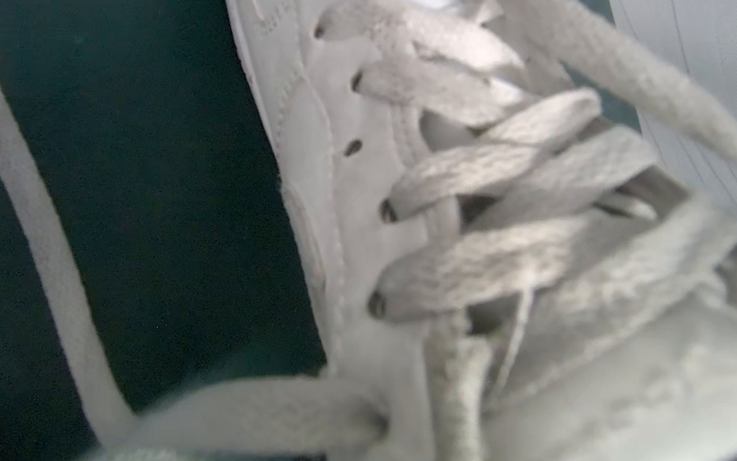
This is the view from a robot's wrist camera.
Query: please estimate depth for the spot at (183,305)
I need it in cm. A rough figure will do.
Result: roughly 13 centimetres
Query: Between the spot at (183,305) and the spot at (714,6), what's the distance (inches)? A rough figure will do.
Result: roughly 22 inches
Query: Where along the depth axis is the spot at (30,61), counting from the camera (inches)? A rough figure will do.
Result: roughly 4 inches
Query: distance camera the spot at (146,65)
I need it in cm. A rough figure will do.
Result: roughly 12 centimetres
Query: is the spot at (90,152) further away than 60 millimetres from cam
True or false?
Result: true
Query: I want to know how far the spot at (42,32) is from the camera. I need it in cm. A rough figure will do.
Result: roughly 10 centimetres
